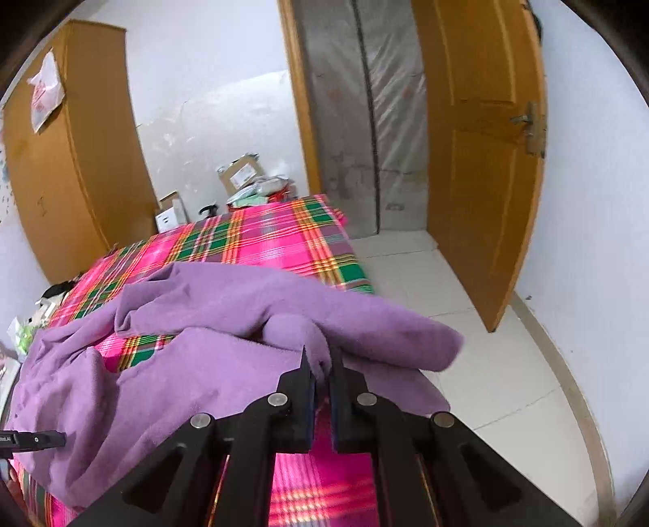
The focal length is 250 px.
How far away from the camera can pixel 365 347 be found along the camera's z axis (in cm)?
14.8

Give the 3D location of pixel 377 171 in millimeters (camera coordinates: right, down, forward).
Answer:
(376, -773, 1534)

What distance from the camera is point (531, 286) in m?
0.900

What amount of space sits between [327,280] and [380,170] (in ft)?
4.884

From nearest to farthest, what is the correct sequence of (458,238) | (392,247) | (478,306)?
(478,306), (458,238), (392,247)

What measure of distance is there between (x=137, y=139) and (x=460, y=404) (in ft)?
6.885

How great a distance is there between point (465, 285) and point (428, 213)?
2.345ft

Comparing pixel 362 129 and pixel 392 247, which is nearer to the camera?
pixel 362 129

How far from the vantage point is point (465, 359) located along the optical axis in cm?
91.9

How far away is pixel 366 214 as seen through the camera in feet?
5.678

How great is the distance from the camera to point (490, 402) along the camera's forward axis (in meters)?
0.736

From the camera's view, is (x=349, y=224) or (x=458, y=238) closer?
(x=458, y=238)

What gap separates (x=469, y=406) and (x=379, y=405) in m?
0.970

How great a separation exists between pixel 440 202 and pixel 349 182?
2.037 feet

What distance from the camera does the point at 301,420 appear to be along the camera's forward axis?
2.82 inches

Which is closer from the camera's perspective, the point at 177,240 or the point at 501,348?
the point at 177,240

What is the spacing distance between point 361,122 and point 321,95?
30.3 cm

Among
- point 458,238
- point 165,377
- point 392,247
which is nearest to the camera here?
point 165,377

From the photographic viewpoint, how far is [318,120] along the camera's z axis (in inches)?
51.12

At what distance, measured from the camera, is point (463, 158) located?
99.9 cm

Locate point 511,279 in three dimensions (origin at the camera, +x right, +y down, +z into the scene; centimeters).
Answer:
(75.9, -2.5, 78.8)

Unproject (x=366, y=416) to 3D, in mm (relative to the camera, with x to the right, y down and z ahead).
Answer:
(14, 42, 72)

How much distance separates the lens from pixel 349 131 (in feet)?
4.458
